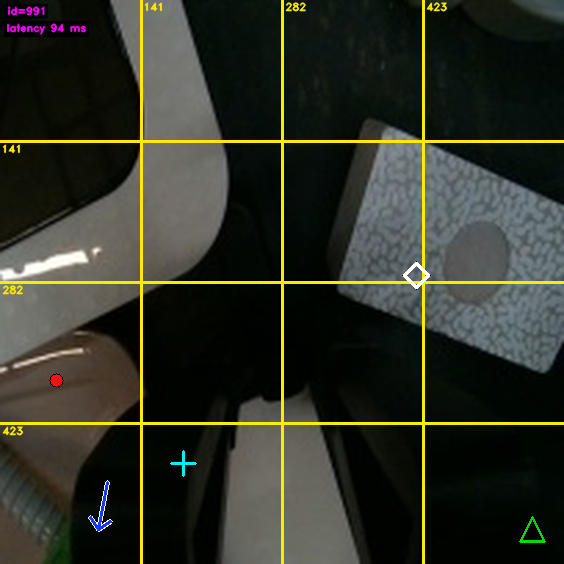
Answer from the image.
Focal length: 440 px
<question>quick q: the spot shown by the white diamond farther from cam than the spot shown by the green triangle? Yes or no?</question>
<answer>Yes.</answer>
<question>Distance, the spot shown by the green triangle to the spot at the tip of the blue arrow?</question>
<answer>~7.3 centimeters.</answer>
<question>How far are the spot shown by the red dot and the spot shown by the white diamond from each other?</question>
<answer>~12.1 centimeters.</answer>
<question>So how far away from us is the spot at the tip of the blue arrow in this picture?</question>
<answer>~7.0 centimeters.</answer>
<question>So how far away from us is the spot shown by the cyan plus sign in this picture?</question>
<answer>~7.6 centimeters.</answer>
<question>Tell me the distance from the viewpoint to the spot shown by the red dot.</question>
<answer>~14.4 centimeters.</answer>
